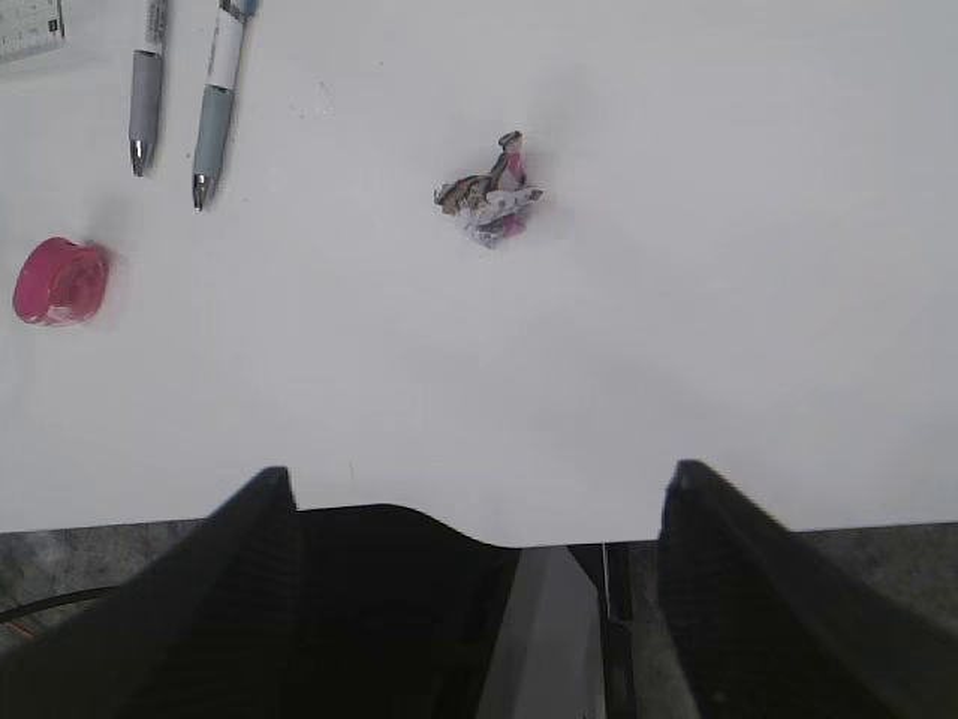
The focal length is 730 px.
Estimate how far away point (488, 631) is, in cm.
75.1
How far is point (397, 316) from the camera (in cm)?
33.6
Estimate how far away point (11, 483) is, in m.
0.38
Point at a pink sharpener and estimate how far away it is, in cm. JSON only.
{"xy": [60, 279], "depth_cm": 33.3}
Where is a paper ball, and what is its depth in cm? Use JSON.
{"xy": [488, 192], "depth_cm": 27.2}
